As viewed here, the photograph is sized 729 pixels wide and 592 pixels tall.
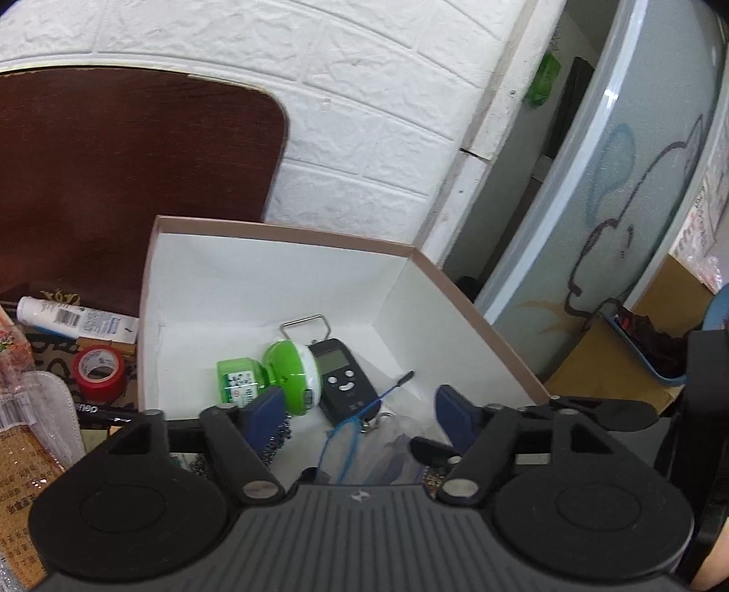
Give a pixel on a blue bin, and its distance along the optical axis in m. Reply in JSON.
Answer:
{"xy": [647, 346], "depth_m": 0.583}

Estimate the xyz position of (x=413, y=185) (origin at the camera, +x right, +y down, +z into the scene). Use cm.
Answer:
(6.4, -14.3, 37.2)

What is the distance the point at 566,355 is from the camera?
2.837ft

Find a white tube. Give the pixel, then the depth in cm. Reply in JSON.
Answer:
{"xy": [75, 318], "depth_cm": 23.1}

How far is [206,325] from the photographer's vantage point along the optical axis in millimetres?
309

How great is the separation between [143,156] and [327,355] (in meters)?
0.236

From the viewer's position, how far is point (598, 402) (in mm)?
174

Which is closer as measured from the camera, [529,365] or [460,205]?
[460,205]

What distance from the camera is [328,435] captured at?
0.273 metres

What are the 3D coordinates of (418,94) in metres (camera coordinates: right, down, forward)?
(0.062, -0.223, 0.298)

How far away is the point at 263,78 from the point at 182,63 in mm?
75

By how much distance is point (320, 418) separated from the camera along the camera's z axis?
283 millimetres

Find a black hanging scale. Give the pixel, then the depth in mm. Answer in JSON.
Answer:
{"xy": [344, 376], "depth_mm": 299}

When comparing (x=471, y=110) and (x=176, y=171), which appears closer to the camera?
(x=176, y=171)

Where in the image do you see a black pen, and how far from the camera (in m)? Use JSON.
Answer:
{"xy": [107, 412], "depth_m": 0.183}

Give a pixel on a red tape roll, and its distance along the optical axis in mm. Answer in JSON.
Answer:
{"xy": [99, 371], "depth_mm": 208}

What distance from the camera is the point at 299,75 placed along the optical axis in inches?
9.75

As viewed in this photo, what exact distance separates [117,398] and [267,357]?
129 millimetres

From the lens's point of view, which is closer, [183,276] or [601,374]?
[183,276]

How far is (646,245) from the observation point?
713 millimetres

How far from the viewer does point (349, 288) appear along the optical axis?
36.1cm

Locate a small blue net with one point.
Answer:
(360,412)

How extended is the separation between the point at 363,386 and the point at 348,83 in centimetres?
28.3
